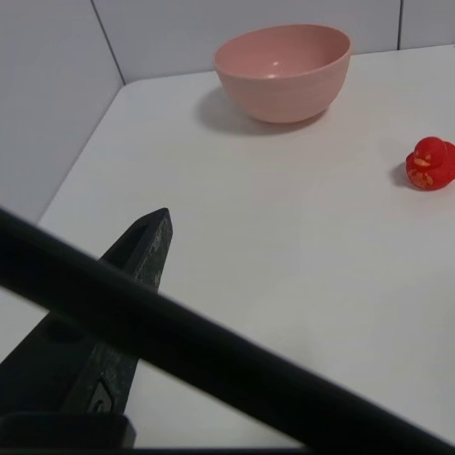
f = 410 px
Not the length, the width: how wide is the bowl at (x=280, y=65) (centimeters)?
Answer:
13.1 cm
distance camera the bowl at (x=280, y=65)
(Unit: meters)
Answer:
0.510 m
